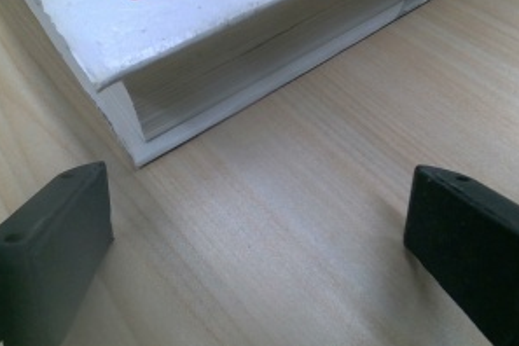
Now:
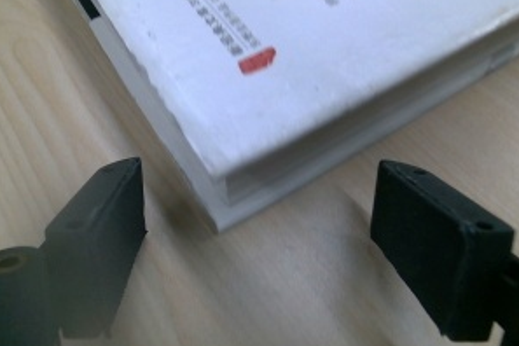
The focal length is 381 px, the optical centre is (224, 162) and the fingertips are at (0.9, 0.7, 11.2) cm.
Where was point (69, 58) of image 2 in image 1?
out of view
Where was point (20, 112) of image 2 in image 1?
out of view
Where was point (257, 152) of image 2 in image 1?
[138, 62]
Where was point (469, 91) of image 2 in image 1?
[382, 32]
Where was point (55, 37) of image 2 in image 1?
out of view
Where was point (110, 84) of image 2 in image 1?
[37, 43]
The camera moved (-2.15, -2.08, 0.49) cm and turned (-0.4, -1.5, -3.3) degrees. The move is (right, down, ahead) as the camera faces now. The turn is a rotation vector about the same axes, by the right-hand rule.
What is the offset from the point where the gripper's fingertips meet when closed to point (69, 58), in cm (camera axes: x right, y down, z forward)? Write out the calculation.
In image 1: out of view, so can't triangulate
Depth by eye: about 14.2 cm
Right of the camera = (x - centre x) * depth / focal length = (69 - 224) * 14.2 / 381 = -5.8 cm
Down from the camera = (y - centre y) * depth / focal length = (58 - 162) * 14.2 / 381 = -3.9 cm
Offset = (right, down, depth) - fingertips = (-5.8, -3.9, 14.2) - (0.9, 0.7, 11.2) = (-6.7, -4.6, 3.0) cm
Between the fingers? no
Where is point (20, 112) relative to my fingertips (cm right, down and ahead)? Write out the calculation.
In image 1: out of view, so can't triangulate
Depth by eye: about 13.0 cm
Right of the camera = (x - centre x) * depth / focal length = (20 - 224) * 13.0 / 381 = -7.0 cm
Down from the camera = (y - centre y) * depth / focal length = (112 - 162) * 13.0 / 381 = -1.7 cm
Offset = (right, down, depth) - fingertips = (-7.0, -1.7, 13.0) - (0.9, 0.7, 11.2) = (-7.9, -2.4, 1.8) cm
Between the fingers? no
